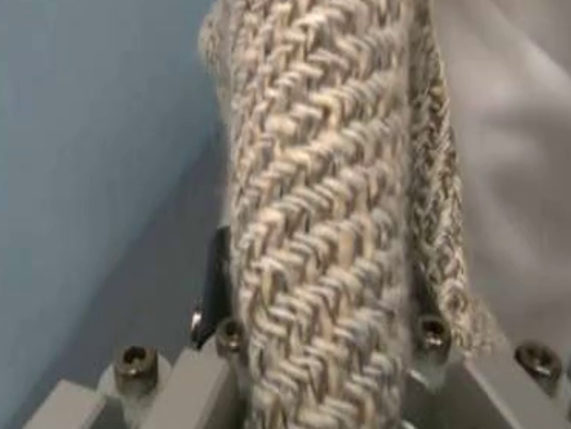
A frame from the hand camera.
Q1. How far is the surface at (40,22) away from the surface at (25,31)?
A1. 2.0 cm

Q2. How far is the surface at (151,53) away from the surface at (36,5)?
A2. 16.3 cm

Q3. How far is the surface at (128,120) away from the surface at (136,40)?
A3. 7.7 cm

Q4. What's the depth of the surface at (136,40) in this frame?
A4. 63.0 cm

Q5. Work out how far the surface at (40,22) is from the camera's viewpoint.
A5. 52.3 cm

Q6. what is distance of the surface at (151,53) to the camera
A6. 65.2 cm

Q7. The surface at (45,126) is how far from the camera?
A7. 54.3 cm

